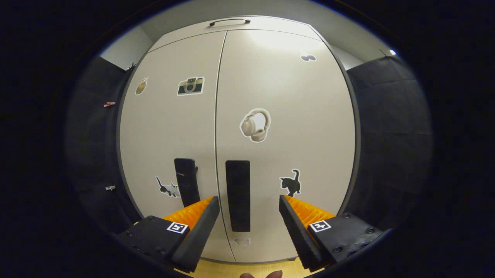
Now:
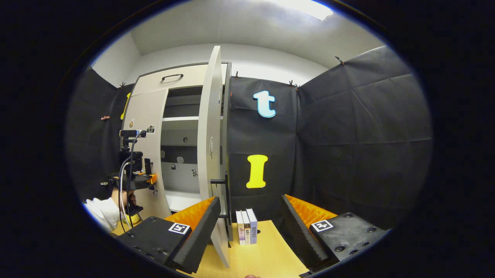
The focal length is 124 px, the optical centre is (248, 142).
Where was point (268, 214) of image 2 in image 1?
hidden
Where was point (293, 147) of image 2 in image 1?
hidden
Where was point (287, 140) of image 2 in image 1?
hidden
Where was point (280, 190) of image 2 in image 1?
hidden
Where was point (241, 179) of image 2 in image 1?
hidden
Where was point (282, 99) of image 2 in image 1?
hidden
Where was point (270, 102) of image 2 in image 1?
hidden
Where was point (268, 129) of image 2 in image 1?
hidden
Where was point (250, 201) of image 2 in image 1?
hidden
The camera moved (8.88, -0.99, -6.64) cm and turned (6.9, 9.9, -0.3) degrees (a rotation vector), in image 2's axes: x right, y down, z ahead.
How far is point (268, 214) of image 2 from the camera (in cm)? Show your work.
In image 1: hidden, so can't triangulate
Depth by eye ~ 32.4 cm
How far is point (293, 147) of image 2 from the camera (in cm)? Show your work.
In image 1: hidden, so can't triangulate
Depth by eye ~ 35.2 cm
